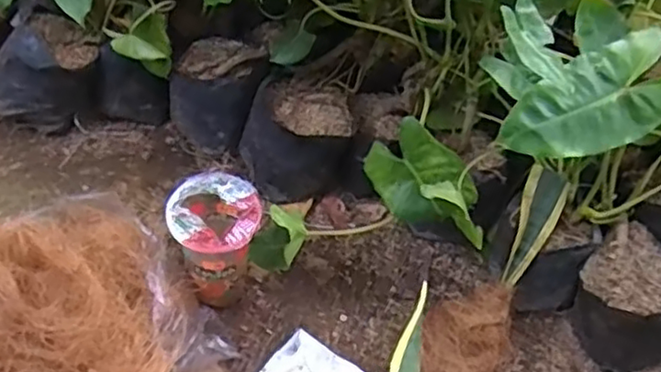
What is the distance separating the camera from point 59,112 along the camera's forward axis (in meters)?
0.845

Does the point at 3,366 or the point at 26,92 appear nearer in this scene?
the point at 3,366

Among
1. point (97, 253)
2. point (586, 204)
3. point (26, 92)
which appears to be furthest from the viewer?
point (26, 92)

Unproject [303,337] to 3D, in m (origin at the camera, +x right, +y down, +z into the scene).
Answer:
(-0.030, 0.166, 0.723)

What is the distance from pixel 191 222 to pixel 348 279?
0.235 meters

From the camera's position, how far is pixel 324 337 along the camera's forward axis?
75.4cm

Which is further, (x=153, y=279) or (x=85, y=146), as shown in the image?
(x=85, y=146)

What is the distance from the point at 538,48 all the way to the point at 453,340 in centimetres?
29.4

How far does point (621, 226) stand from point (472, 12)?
0.901ft

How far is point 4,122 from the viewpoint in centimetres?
86.1

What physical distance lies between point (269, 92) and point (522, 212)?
0.318 metres

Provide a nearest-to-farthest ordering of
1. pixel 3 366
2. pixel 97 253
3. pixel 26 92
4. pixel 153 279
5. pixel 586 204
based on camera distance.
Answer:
pixel 3 366, pixel 97 253, pixel 153 279, pixel 586 204, pixel 26 92

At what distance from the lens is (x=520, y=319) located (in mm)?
776

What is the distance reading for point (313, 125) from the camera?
0.782 m

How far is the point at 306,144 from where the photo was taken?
0.772 meters

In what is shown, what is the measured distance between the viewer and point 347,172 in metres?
0.839

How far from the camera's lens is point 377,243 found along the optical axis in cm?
83.0

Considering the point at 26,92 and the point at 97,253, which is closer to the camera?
the point at 97,253

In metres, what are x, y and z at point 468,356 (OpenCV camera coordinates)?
(0.139, 0.173, 0.674)

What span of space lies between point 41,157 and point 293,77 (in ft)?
1.157

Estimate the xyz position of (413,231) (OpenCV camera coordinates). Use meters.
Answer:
(0.103, 0.057, 0.828)

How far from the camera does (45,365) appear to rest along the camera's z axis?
0.532m

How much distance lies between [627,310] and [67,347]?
20.99 inches
